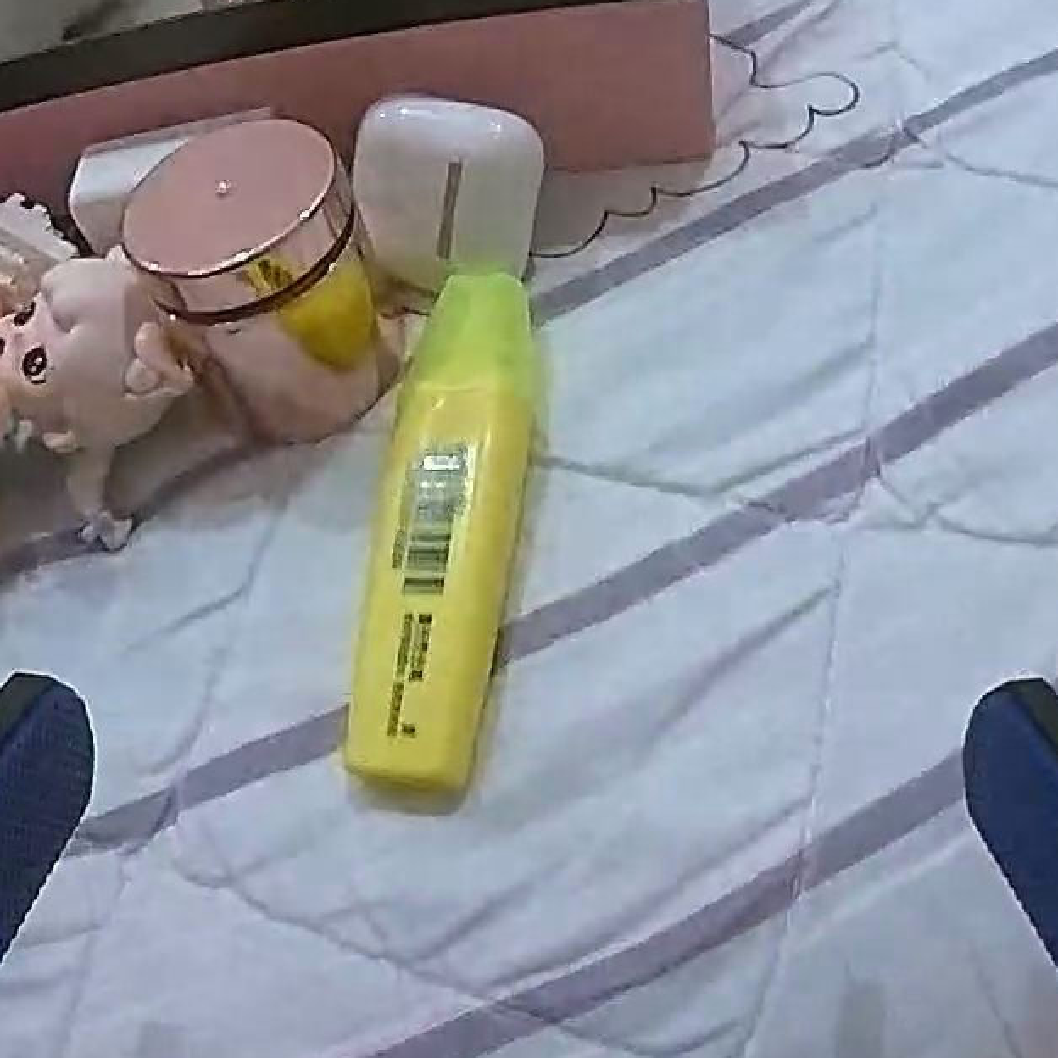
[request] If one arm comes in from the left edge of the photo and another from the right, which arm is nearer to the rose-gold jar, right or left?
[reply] Left
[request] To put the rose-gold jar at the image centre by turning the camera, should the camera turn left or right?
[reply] Left
